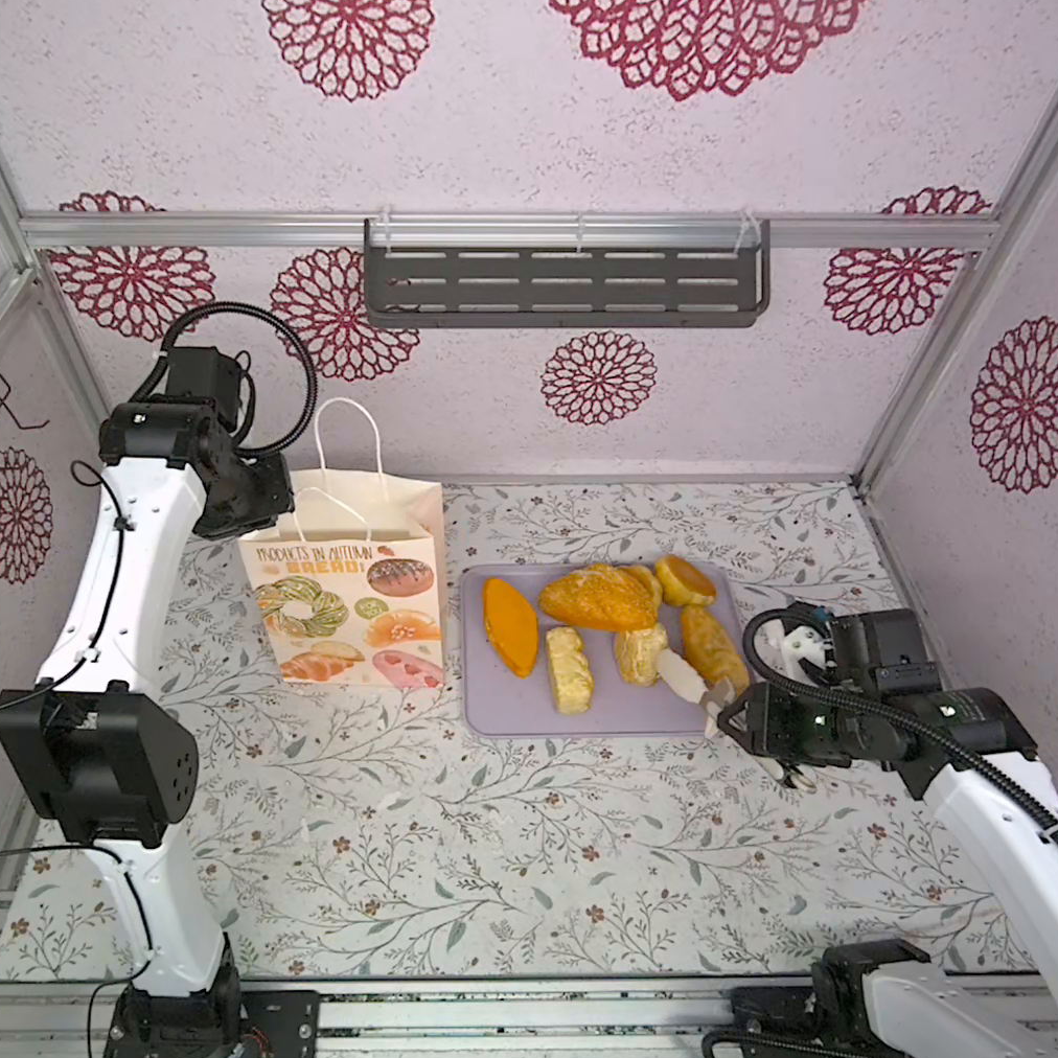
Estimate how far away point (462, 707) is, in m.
0.979
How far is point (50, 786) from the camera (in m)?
0.506
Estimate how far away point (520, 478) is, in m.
1.272
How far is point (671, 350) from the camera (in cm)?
111.2
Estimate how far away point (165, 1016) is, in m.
0.651
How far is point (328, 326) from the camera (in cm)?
107.2
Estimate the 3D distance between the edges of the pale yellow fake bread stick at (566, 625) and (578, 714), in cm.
11.2
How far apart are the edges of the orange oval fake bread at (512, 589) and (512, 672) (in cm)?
11.0
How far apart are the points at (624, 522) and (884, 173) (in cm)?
54.5
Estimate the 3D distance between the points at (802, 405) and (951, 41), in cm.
48.0
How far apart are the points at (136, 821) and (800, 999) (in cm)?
65.6
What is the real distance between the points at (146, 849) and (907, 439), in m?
1.160
